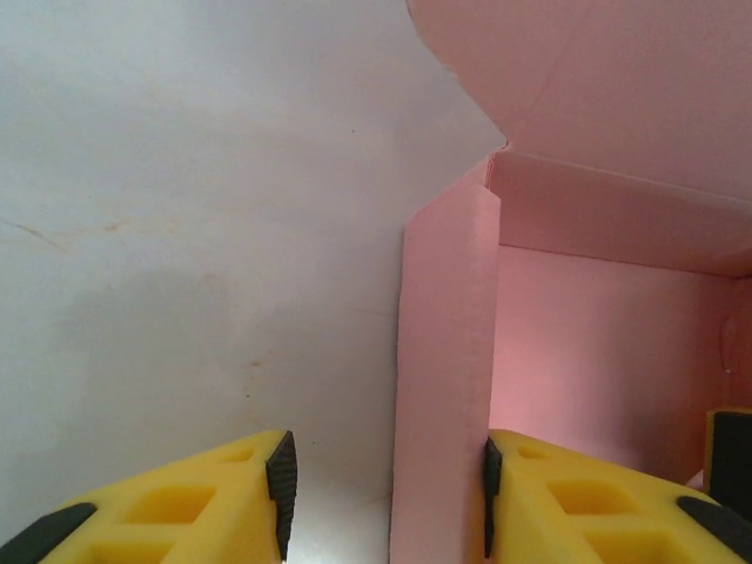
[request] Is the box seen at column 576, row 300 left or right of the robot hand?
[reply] Right.
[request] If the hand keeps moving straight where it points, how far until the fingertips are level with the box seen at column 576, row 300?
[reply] About 2.5 inches.
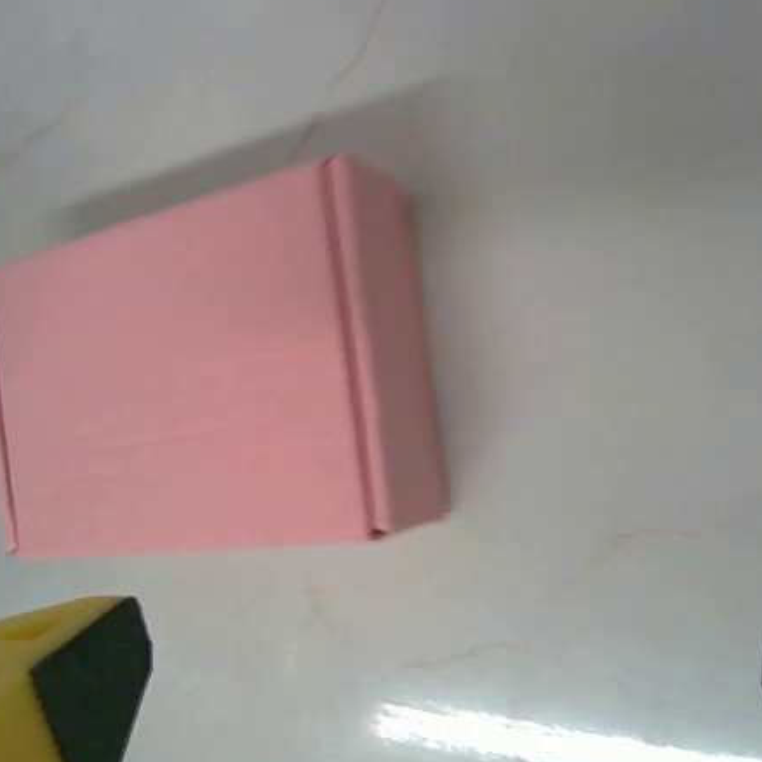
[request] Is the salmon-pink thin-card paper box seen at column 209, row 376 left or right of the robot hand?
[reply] Left.
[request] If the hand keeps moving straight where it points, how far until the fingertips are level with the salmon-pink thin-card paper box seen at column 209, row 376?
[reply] About 4.2 inches.
